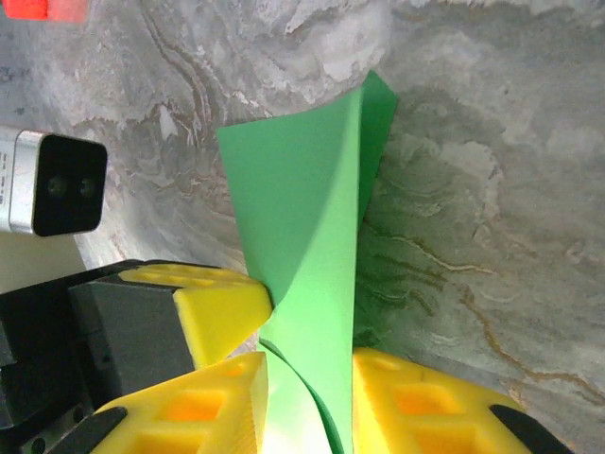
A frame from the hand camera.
how far ahead along the gripper direction is the paper at (295, 172)
In cm, please. No need to be exact. Just the number.
5

Please tell me how far I should go up or down in the gripper's frame to center on the paper at (295, 172). In cm, please. No need to be exact.
4 up

